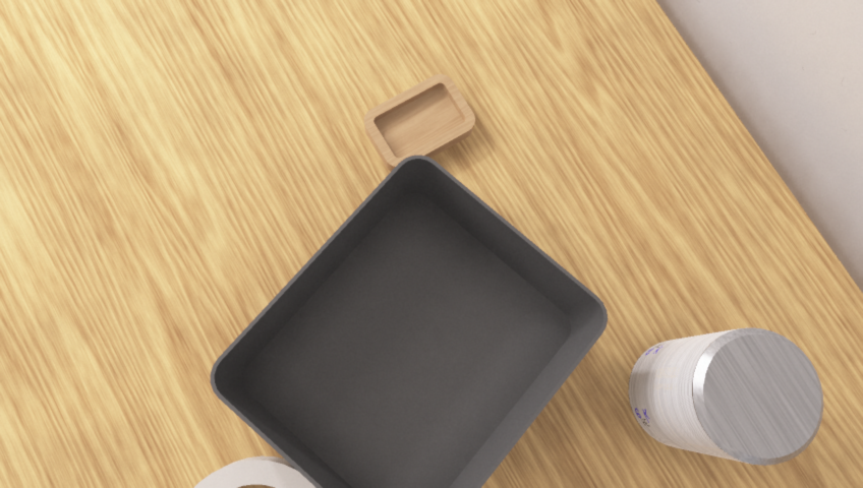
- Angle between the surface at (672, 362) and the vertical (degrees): 0
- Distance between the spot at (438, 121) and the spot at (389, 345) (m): 0.169
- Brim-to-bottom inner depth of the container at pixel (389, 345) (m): 0.075
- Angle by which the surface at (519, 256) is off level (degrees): 90
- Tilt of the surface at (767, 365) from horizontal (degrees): 0
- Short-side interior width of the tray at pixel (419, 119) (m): 0.036
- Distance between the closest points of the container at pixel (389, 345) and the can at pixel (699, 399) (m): 0.047
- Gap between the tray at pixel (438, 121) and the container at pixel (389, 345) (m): 0.015
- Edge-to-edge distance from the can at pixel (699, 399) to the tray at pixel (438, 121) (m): 0.202
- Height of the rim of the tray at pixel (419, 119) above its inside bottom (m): 0.008
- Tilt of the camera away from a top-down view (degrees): 13
